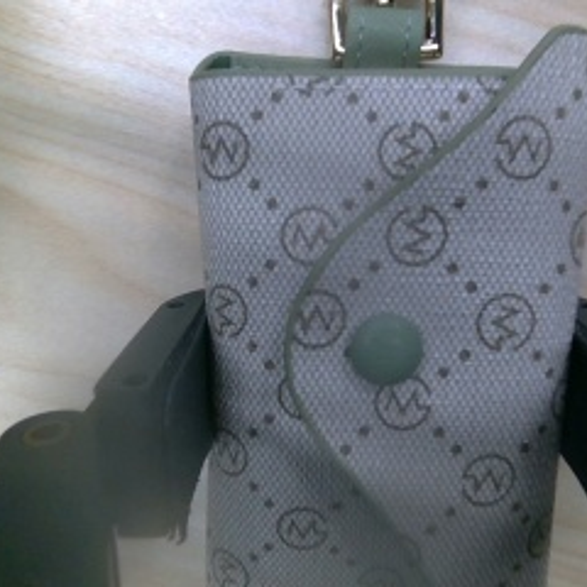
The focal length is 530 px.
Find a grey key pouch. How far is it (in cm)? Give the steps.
Location: (395, 179)
Edge pixels: (209, 306), (575, 306)
Apparent span = 575 - 209 = 366 px
Actual span ~ 5.1 cm
Depth = focal length * actual span / apparent span = 530 * 5.1 / 366 = 7.4 cm
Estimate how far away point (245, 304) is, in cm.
7.3
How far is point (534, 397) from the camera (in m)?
0.073
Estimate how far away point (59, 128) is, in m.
0.098
